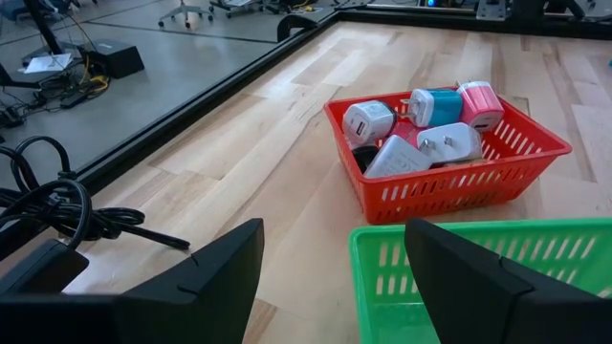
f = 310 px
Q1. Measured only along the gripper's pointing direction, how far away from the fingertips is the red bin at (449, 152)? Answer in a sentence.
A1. The fingertips would come level with the red bin at (449, 152) after a forward move of 13.0 cm.

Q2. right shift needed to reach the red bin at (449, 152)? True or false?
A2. true

